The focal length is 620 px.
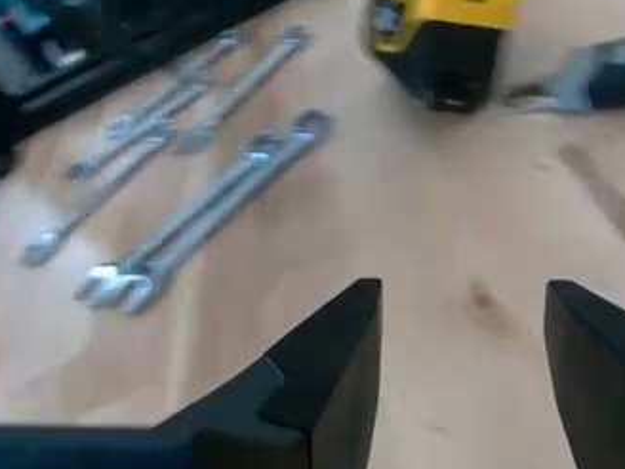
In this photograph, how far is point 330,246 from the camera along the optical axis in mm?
264

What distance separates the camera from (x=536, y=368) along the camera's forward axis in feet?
0.583

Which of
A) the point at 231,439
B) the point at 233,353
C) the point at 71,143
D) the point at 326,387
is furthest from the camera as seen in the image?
the point at 71,143

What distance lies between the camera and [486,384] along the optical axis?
18.3 centimetres

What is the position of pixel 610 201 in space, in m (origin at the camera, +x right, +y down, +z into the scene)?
(0.104, -0.011, 0.203)

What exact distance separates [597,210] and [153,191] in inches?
10.27

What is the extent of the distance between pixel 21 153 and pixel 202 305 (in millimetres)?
335

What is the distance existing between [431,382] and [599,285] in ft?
0.201

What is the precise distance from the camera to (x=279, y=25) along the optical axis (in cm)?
47.3

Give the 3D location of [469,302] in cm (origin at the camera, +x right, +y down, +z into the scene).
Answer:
(5.4, 2.3, 20.7)

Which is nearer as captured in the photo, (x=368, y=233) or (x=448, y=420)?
(x=448, y=420)

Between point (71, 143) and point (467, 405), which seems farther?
point (71, 143)

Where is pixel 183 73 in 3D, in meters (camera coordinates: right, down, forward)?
(-0.099, -0.127, 0.497)

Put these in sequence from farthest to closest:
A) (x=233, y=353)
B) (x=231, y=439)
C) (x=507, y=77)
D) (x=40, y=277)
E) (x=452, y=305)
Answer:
(x=40, y=277) → (x=507, y=77) → (x=233, y=353) → (x=452, y=305) → (x=231, y=439)

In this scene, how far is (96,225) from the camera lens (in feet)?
1.259

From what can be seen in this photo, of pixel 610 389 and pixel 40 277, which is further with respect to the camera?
pixel 40 277

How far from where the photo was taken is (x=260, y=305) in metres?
0.261

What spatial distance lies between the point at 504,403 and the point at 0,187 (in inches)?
17.76

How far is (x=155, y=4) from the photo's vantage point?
21.68 inches

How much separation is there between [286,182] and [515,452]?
0.611 ft

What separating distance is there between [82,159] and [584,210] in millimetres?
372

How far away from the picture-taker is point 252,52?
1.508ft

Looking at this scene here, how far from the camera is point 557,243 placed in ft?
0.666
